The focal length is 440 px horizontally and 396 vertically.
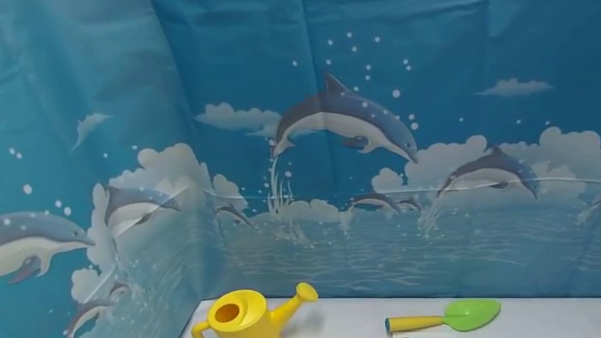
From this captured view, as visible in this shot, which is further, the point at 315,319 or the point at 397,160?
the point at 315,319

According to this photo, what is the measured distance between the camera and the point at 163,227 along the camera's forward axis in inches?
29.07

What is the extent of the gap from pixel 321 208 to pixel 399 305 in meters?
0.295

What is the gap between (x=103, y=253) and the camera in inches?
23.35

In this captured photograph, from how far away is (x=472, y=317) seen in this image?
0.710 meters

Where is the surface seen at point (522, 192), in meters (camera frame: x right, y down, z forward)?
(0.331, 0.036, 0.620)

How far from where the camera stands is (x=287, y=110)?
1.928 ft

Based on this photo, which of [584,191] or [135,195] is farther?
[135,195]

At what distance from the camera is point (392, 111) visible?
56.1cm

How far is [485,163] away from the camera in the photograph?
590 mm

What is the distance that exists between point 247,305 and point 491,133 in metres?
0.481

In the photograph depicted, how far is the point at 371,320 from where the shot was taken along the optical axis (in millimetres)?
782

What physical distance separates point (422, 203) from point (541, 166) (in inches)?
7.08

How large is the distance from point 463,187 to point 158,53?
0.451 meters

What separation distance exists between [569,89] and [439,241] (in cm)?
32.2

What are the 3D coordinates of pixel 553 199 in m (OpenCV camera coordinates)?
(0.379, 0.047, 0.612)

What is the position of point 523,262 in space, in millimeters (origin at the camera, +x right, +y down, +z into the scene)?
(388, 179, 707)

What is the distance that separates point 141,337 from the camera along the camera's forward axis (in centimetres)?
68.2

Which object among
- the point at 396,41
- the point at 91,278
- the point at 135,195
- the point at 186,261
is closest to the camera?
the point at 396,41

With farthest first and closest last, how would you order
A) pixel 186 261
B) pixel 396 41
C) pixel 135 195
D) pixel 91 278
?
pixel 186 261 > pixel 135 195 > pixel 91 278 > pixel 396 41

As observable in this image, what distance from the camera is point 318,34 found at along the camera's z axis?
0.525 meters

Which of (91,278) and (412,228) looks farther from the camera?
(412,228)

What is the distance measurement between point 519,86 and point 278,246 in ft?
1.535
